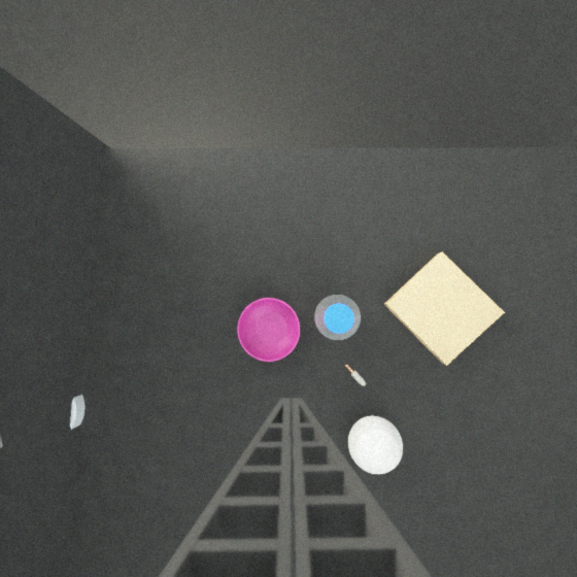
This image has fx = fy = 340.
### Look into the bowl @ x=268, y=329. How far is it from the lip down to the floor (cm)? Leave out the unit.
2.4

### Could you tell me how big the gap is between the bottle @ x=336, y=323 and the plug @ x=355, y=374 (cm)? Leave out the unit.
4.3

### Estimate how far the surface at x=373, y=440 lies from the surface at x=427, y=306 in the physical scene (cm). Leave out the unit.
18.0

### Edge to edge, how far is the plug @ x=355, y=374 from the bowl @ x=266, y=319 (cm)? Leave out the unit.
7.5

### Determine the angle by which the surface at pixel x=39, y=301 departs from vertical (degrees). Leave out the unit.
0

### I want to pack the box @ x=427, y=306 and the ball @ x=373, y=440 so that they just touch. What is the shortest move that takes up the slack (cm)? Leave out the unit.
10.3

